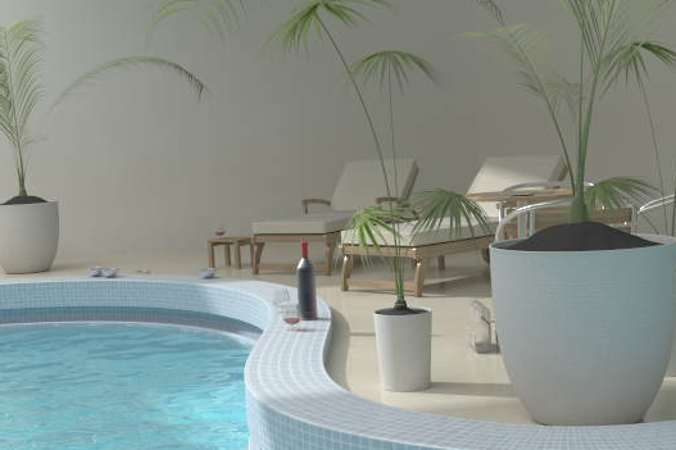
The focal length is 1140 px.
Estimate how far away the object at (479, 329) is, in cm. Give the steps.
Edges: (478, 300), (479, 353)
Real span ≈ 26.0 cm
Span in the image = √((479 − 478)² + (353 − 300)²) = 53 px
Distance = focal length × real span ÷ span in the image = 1140 × 26.0 ÷ 53 = 559.2 cm
